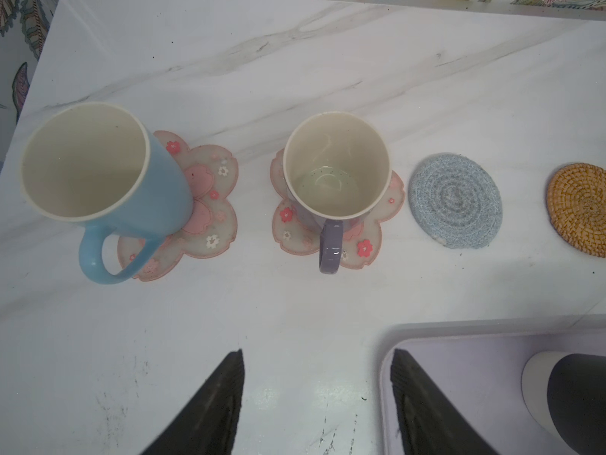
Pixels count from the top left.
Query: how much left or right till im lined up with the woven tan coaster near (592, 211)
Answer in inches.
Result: right 12.5
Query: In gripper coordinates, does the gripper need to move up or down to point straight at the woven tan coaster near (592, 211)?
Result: down
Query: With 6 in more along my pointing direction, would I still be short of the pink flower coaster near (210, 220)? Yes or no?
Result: yes
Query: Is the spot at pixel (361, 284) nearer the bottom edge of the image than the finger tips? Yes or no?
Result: no
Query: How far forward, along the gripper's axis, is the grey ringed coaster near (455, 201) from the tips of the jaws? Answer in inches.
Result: 8.1
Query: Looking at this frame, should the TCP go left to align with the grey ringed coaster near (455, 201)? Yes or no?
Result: no
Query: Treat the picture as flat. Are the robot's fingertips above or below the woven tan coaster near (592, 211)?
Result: below
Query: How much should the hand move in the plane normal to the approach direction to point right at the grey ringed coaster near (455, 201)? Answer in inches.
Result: right 6.1 and down 0.9
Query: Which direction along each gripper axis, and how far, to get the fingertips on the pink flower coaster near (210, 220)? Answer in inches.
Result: left 4.5, down 1.4 and forward 7.1
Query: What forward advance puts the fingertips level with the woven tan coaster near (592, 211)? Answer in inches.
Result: 8.2
